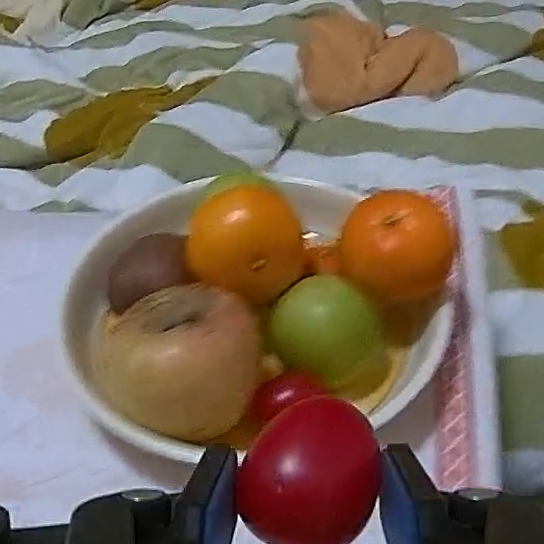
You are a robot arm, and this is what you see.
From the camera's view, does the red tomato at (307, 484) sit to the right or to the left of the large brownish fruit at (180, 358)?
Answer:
right
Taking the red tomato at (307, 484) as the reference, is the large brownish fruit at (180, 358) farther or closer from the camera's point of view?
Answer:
farther
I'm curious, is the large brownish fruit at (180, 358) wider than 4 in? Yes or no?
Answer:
no
